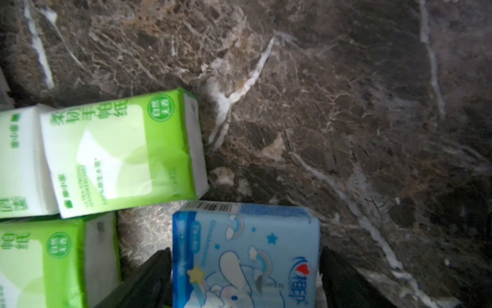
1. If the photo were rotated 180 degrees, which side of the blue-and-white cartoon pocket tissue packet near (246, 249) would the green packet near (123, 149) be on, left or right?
right
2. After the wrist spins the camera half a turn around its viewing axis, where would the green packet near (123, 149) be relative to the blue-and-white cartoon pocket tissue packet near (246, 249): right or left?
right
